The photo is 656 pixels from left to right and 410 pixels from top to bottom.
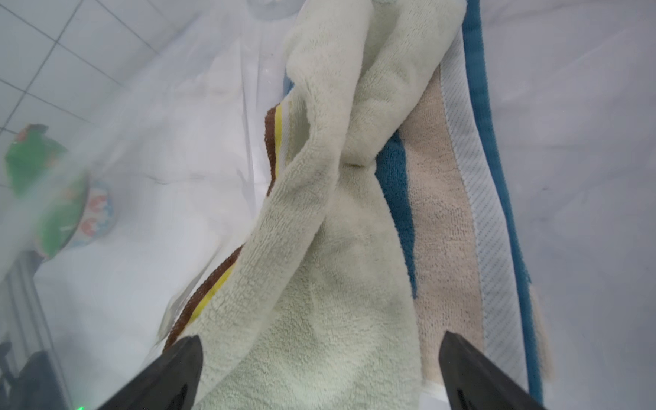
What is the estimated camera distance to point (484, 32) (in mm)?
241

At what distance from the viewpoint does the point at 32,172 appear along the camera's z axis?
24.1 cm

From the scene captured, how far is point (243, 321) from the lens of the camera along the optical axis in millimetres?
139

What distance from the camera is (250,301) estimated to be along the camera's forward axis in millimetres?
140

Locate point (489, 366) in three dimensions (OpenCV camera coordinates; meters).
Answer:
(0.049, 0.046, 0.076)

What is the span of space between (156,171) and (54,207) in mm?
113

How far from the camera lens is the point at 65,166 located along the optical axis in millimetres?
271

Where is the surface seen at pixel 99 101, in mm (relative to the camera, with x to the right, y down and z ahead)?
(-381, -161, 406)

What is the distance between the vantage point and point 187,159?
332 mm

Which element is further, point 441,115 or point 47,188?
point 47,188

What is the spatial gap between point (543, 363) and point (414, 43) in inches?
8.99

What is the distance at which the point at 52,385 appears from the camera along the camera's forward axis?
302 mm

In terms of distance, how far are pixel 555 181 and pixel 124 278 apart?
1.502ft

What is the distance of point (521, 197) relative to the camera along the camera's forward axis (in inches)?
7.63

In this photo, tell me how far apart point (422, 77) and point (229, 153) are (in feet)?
0.744

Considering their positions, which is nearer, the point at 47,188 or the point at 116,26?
the point at 47,188

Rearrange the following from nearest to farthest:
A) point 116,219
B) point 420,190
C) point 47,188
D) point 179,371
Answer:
point 179,371 < point 420,190 < point 47,188 < point 116,219
